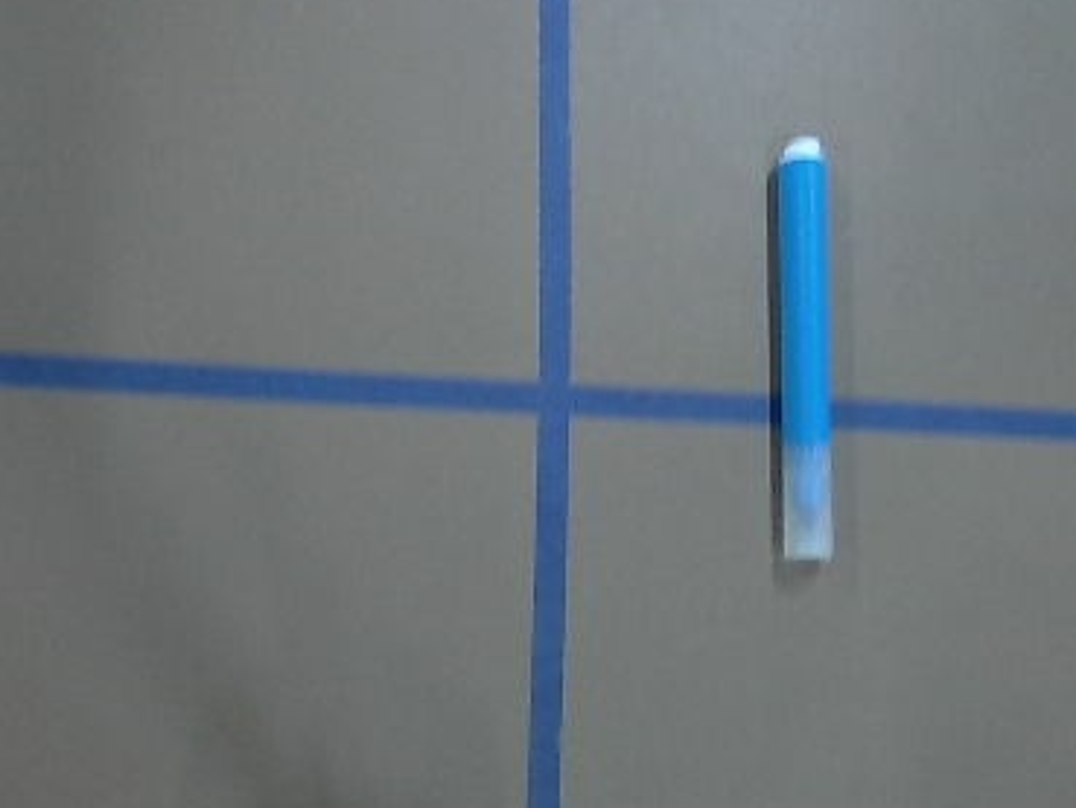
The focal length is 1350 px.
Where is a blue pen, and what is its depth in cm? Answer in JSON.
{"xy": [803, 161], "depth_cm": 43.7}
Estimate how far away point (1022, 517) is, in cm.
44.6
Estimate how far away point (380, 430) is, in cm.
41.3
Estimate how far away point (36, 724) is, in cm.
38.4
